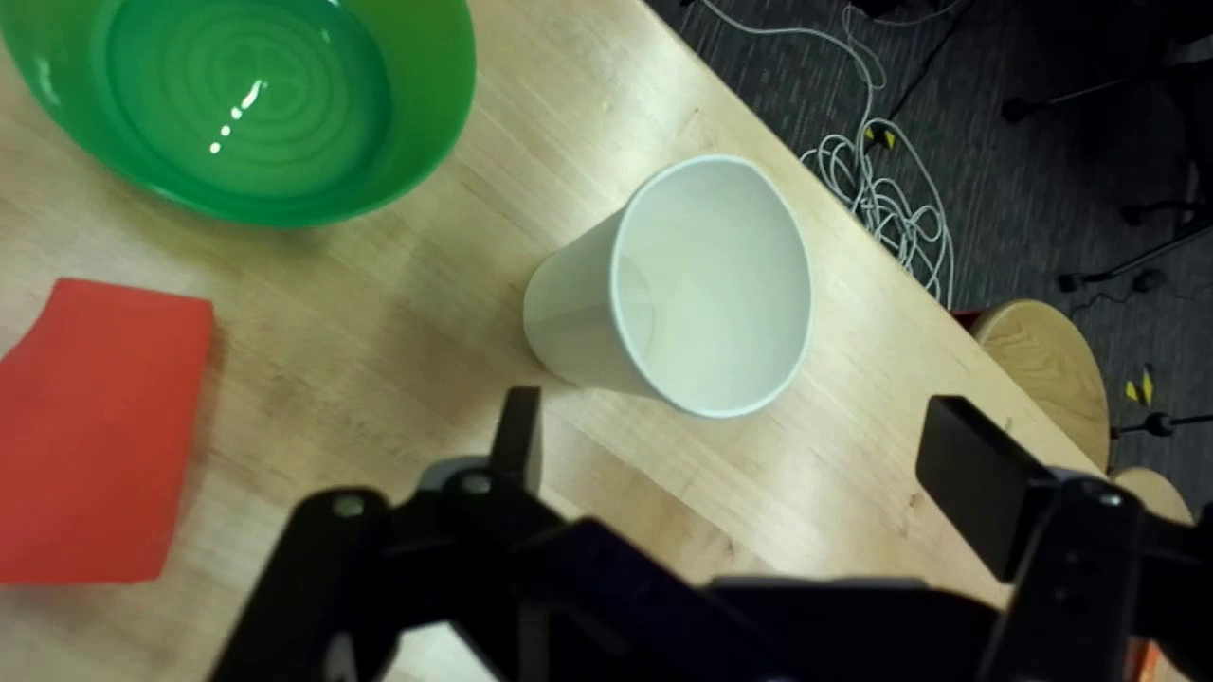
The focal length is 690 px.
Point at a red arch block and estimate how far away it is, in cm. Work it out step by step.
Location: (99, 435)
Opposite edges: (68, 584), (117, 285)
Span in the image = √((117 − 68)² + (584 − 285)²) = 303 px
Physical span ≈ 7.7 cm
Depth = focal length × physical span ÷ span in the image = 690 × 7.7 ÷ 303 = 17.5 cm
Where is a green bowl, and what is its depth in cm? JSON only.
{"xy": [430, 113], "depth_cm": 23.8}
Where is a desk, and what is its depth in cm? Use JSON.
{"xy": [558, 143], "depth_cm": 29.1}
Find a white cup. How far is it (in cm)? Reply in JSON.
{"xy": [583, 317], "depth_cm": 20.9}
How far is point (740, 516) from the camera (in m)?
0.323
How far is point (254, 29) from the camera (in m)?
0.236
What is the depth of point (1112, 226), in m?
2.511
